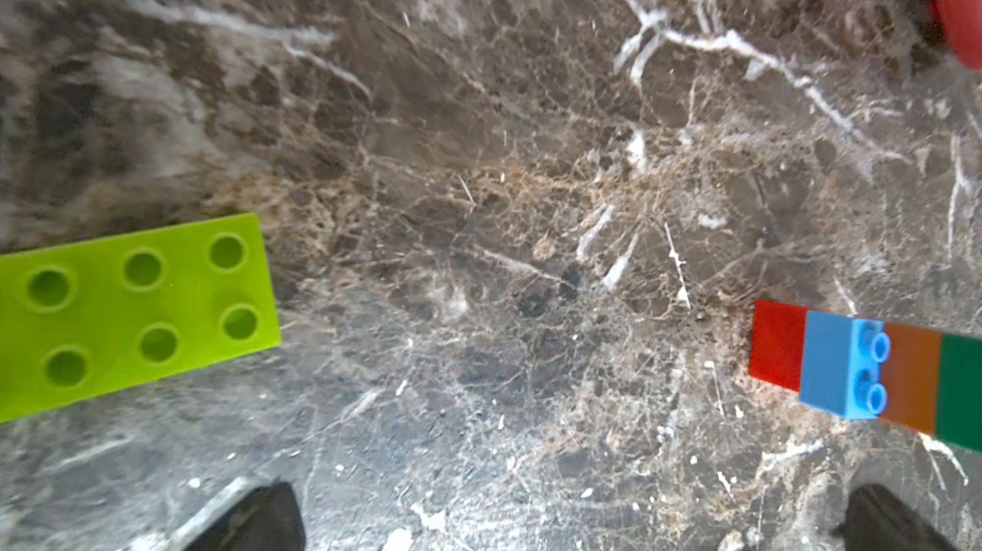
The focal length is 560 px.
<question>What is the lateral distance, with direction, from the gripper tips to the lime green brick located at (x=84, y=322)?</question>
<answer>Probably 103 mm left.</answer>
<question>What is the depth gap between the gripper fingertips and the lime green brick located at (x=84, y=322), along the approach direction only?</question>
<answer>That'd be 34 mm.</answer>
